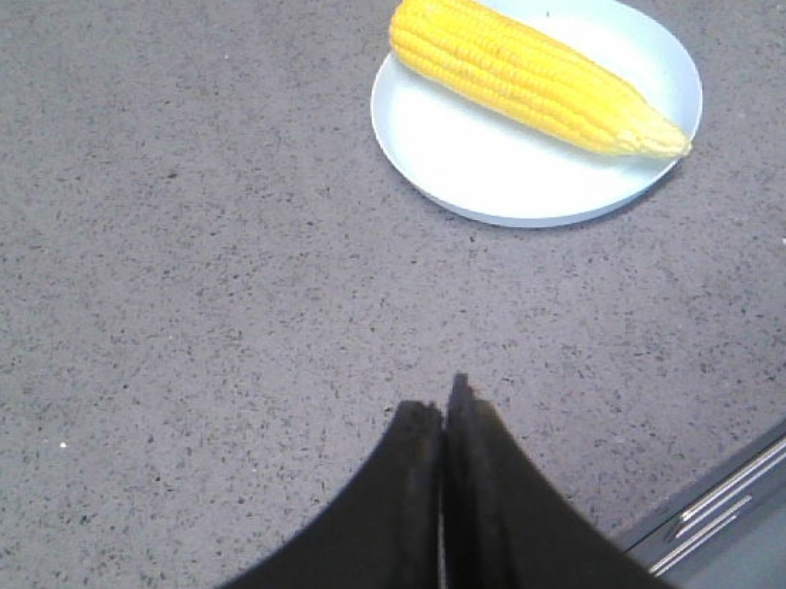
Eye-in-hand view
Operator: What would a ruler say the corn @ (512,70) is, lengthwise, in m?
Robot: 0.176 meters
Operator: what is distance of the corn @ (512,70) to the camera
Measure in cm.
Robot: 36.2 centimeters
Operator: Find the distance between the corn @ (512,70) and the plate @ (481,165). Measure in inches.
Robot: 2.0 inches
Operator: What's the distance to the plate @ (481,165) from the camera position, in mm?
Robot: 382 millimeters
